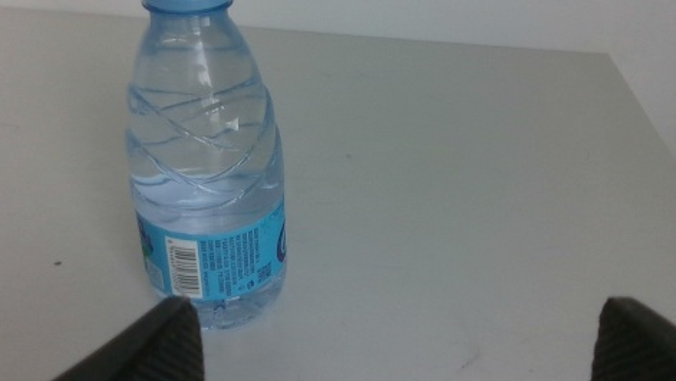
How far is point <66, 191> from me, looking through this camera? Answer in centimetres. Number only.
38.8
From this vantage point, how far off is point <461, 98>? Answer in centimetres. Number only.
51.6
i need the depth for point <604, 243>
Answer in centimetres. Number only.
36.6
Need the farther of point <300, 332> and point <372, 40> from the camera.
point <372, 40>
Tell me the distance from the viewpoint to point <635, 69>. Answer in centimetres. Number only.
61.1
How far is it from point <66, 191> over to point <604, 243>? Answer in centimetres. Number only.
31.3
